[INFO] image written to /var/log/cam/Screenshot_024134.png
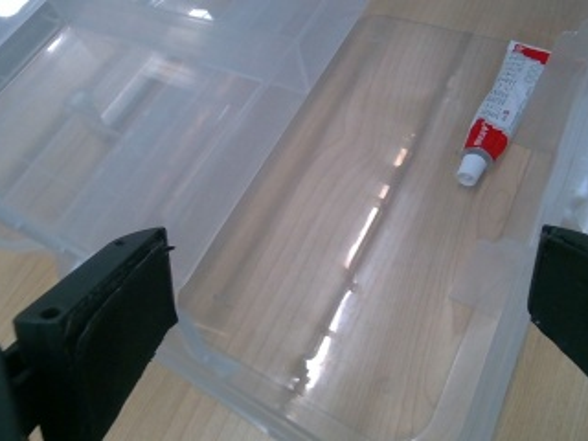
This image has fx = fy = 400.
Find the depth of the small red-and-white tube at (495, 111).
About 26.7 cm.

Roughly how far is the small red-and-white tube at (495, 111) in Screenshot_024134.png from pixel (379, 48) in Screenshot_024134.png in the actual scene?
That's roughly 11.5 cm.

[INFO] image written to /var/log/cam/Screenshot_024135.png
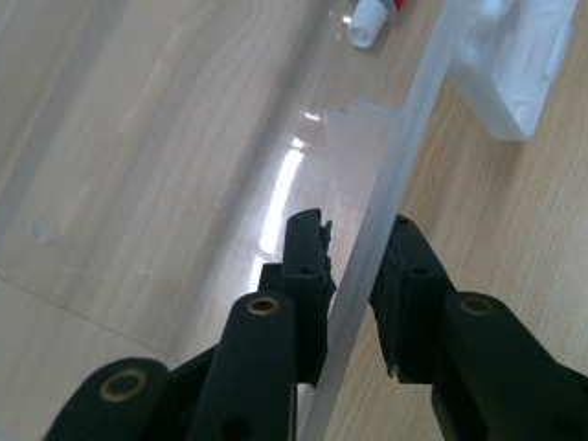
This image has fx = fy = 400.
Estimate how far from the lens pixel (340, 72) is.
Looks like 19.5 cm.

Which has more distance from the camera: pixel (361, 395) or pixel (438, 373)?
Pixel (361, 395) is further away.

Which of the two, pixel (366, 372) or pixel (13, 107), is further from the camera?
Pixel (13, 107) is more distant.

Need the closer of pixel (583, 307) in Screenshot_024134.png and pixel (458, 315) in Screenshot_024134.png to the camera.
Pixel (583, 307) in Screenshot_024134.png.

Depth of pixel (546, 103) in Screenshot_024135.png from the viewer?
Its depth is about 18.0 cm.

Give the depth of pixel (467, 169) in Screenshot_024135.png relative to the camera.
That's 18.0 cm.

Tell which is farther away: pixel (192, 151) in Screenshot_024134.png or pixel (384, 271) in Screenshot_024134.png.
The farther one is pixel (192, 151) in Screenshot_024134.png.

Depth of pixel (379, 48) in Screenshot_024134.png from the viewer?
Pixel (379, 48) in Screenshot_024134.png sits about 33.1 cm away.

